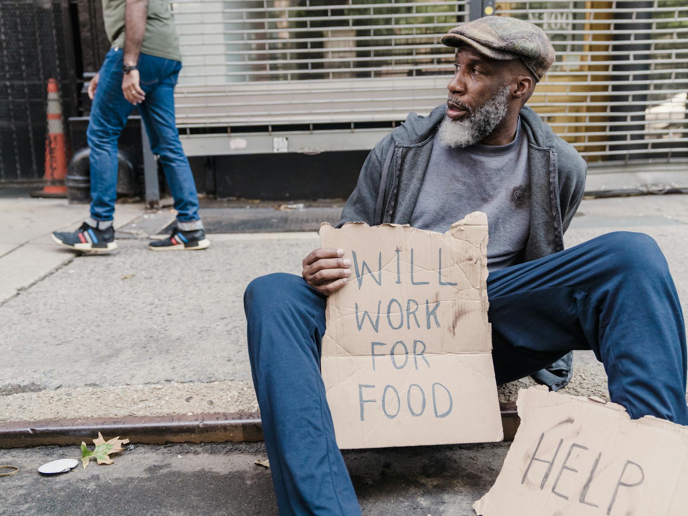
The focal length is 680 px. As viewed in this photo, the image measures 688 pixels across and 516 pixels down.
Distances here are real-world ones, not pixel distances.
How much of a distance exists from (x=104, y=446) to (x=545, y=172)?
174 centimetres

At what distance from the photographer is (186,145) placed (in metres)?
5.75

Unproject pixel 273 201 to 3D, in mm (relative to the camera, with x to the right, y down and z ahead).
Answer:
(-674, -540, 6544)

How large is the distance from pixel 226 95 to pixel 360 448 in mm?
4296

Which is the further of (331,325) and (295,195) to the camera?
(295,195)

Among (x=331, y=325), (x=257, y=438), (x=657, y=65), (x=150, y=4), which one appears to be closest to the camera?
(x=331, y=325)

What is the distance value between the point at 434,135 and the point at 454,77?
207 mm

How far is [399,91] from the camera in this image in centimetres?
580

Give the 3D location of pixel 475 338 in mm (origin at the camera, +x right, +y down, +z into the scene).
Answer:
(400, 244, 2079)

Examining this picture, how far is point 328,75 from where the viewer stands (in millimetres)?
5956

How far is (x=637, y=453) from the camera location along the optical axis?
1662mm

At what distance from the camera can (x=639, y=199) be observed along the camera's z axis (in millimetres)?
6312

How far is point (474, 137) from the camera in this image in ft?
7.60

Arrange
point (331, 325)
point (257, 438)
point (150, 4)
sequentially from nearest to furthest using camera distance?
point (331, 325), point (257, 438), point (150, 4)

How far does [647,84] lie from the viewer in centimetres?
639

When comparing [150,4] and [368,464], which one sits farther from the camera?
[150,4]

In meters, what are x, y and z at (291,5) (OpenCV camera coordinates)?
(-0.44, -2.12, 5.73)

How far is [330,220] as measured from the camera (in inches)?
225

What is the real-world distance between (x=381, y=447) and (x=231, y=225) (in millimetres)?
3759

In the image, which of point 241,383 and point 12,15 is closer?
point 241,383

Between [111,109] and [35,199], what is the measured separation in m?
3.02

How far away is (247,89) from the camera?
18.9ft

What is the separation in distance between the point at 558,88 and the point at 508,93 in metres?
4.36
